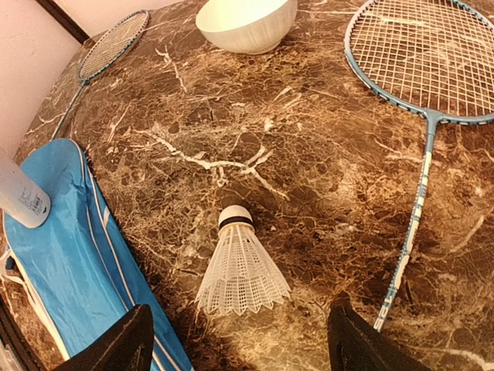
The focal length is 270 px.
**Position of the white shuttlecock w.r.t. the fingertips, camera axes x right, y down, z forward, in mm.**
(2, 19, 99)

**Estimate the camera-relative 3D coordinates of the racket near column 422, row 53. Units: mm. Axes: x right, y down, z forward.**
(192, -139, 208)

